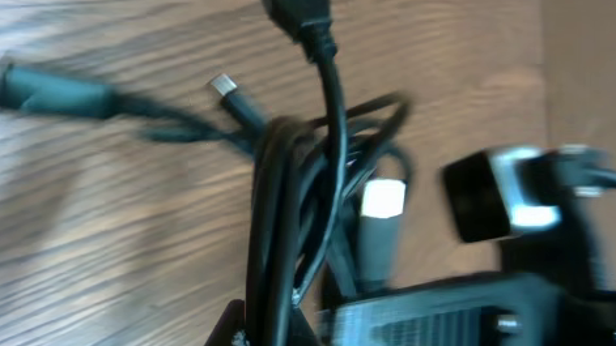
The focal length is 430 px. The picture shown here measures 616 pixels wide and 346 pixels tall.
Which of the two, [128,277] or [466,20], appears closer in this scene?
[128,277]

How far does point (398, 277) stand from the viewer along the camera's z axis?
0.476 meters

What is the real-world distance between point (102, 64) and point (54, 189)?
0.078 m

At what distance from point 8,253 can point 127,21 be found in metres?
0.149

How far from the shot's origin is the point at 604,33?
27.26 inches

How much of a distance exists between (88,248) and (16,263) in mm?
37

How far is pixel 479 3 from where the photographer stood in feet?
1.892

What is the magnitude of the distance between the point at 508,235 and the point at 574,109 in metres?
0.680

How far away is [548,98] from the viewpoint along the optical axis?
772mm

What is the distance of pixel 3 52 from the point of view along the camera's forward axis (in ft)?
0.672

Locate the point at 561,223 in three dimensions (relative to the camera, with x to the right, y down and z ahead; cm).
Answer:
(10.3, 2.1, 18.1)

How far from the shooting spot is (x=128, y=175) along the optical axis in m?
0.255

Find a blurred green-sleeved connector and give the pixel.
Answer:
(37, 86)

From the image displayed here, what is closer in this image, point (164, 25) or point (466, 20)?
point (164, 25)

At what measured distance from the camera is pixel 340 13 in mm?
386

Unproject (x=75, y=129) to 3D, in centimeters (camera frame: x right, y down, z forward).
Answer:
(-13.3, -2.5, 23.2)

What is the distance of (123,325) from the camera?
0.257 metres

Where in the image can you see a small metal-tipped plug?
(226,86)

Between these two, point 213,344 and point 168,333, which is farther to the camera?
point 168,333
